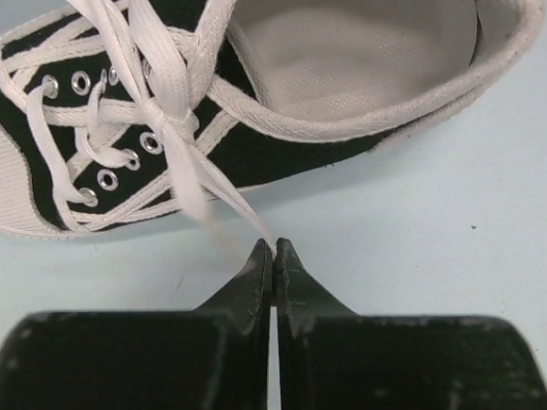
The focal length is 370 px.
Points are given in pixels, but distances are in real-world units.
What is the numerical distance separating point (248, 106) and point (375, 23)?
0.05 meters

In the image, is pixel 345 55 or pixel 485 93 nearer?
pixel 345 55

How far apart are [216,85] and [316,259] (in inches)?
4.20

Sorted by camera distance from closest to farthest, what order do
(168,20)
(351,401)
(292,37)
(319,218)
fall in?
(351,401), (168,20), (292,37), (319,218)

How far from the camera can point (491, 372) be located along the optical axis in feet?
0.10

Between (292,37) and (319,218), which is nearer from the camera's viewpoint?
(292,37)

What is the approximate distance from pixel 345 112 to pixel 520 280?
0.12 metres

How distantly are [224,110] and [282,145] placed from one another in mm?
21

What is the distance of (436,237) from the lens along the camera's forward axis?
173 millimetres

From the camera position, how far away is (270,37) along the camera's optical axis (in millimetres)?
128

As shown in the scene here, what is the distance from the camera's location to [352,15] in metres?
0.12

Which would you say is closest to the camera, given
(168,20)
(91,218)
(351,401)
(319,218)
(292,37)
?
(351,401)

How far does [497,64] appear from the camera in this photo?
0.10 metres

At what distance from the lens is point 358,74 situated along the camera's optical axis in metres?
0.13

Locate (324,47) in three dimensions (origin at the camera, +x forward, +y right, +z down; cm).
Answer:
(12.9, 1.8, -5.5)

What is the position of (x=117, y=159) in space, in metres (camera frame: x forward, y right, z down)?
(0.134, -0.057, -0.016)

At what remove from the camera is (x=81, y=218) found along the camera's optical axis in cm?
15.7

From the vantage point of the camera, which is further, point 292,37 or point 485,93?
point 485,93

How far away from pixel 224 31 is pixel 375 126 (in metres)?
0.05

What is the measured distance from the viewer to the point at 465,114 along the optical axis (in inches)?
6.33

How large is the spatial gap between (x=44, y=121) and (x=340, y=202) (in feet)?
0.43

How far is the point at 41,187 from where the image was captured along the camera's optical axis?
0.551 feet

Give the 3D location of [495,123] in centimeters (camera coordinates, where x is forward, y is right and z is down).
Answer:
(15.9, 9.7, -3.6)
